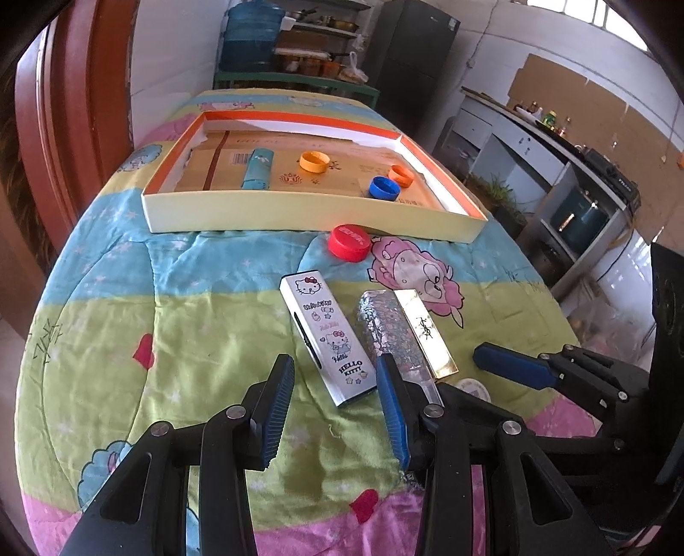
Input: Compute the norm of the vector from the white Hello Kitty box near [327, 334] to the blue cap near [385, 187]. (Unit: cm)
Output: about 19.0 cm
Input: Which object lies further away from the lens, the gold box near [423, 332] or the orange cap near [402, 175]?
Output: the orange cap
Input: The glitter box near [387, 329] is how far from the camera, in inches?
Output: about 5.3 in
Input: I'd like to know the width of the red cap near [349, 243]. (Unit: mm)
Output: about 30 mm
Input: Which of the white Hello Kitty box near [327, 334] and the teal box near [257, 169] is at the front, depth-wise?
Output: the white Hello Kitty box
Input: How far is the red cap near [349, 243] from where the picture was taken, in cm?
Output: about 18.1 cm
